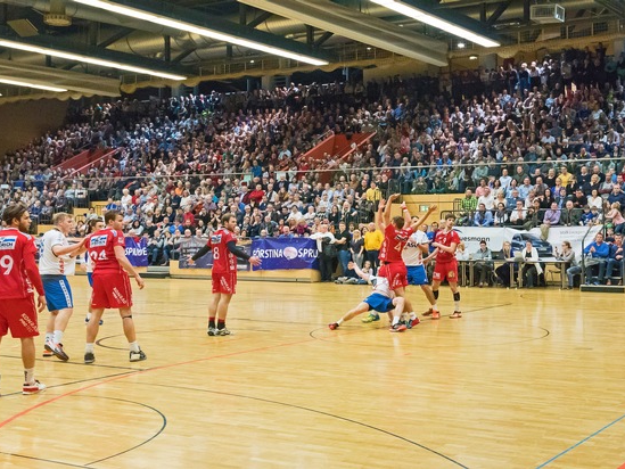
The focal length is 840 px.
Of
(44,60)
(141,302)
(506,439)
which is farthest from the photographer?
(44,60)

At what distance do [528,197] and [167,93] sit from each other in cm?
2727

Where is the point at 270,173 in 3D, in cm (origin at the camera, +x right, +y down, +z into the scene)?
(-142, -206, 2862)

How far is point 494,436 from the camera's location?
598 centimetres

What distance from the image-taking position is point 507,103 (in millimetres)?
28858

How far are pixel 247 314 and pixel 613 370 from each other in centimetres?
784

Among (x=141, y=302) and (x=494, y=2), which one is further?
(x=494, y=2)

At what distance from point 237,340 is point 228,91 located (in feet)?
109

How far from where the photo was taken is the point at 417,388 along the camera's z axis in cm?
784

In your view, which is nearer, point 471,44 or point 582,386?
point 582,386

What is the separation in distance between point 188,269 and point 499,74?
13.4 m

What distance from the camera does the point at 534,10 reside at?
2314 cm

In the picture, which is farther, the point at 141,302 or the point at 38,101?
the point at 38,101

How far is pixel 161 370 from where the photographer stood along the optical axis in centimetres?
912

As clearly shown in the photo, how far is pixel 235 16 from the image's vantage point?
2868 centimetres

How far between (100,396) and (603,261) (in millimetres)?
15360

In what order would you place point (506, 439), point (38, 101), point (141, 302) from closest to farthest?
1. point (506, 439)
2. point (141, 302)
3. point (38, 101)

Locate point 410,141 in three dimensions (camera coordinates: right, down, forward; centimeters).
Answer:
(340, -322, 2906)

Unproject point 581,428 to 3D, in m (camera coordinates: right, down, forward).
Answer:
(1.99, 1.44, 6.15)

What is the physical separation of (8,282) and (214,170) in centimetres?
2582

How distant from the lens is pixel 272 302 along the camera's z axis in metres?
17.9

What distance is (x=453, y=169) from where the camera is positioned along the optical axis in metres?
24.5

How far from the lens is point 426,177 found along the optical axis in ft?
82.0
